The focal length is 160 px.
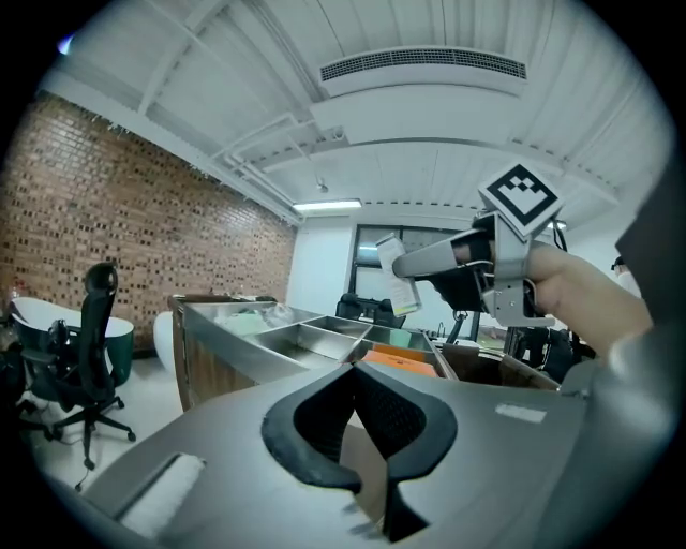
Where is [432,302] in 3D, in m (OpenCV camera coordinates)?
(1.631, 0.522, 2.776)

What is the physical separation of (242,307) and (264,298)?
2.021 meters

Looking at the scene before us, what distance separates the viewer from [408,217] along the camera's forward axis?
275.2 cm

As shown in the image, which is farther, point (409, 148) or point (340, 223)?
point (340, 223)

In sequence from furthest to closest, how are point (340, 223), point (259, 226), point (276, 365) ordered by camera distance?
point (340, 223)
point (259, 226)
point (276, 365)

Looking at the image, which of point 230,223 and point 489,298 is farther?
point 230,223

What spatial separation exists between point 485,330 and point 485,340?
0.186m

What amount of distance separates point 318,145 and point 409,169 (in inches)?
47.40

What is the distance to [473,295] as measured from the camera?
0.165 meters

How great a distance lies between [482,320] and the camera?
2.417 metres

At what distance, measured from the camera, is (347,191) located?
260.8 centimetres

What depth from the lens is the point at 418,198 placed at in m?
2.473

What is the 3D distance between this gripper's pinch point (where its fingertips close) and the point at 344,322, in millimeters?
584

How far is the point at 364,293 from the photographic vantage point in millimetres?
3210

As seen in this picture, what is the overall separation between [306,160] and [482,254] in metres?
2.172

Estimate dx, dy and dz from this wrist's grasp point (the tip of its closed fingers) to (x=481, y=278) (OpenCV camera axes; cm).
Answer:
(13.9, -5.0, 3.3)

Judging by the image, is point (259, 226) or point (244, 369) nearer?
point (244, 369)

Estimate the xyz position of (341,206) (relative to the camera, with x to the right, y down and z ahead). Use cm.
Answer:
(-5.1, -100.3, 225.4)

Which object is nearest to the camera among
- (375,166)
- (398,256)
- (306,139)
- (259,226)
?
(398,256)

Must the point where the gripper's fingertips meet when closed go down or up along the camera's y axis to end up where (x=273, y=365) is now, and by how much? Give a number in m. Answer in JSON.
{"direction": "down", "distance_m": 0.104}

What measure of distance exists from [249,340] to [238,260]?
8.303 feet

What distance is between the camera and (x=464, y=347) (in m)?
0.486

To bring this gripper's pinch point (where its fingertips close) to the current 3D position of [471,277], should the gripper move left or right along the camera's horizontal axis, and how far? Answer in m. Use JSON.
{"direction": "right", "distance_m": 0.135}

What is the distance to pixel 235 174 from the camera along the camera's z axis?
6.116 ft

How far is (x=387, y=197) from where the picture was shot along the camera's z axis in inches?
103.33

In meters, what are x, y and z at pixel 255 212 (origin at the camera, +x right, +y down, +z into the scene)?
(-1.523, -1.063, 2.461)

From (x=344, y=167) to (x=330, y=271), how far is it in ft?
6.112
